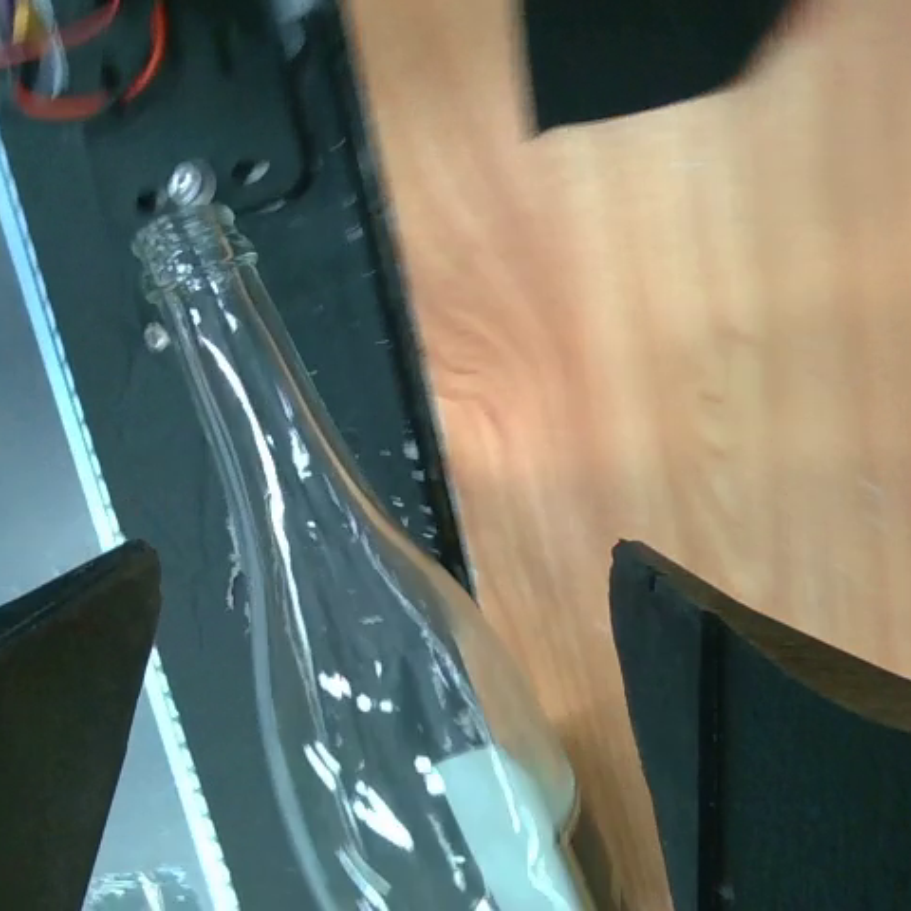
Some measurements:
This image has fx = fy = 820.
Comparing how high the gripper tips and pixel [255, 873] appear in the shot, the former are higher.
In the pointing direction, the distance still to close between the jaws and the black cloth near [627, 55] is 13 cm.
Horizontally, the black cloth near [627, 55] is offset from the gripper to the right.
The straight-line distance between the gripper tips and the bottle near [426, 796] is 16 cm.
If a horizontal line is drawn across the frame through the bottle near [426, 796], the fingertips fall above it.
